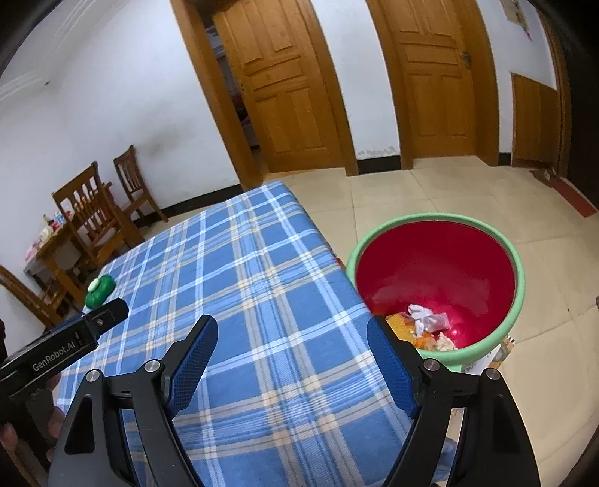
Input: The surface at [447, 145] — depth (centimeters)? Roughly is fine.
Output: The camera is 153 cm from the surface at [447, 145].
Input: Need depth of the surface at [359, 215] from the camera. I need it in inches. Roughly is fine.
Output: Around 51 in.
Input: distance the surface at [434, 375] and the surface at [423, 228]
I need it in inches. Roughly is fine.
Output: Best guess: 13 in.
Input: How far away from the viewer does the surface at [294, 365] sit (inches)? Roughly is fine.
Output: 7 in.
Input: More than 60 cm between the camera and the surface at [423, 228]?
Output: no
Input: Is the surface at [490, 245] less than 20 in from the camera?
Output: yes
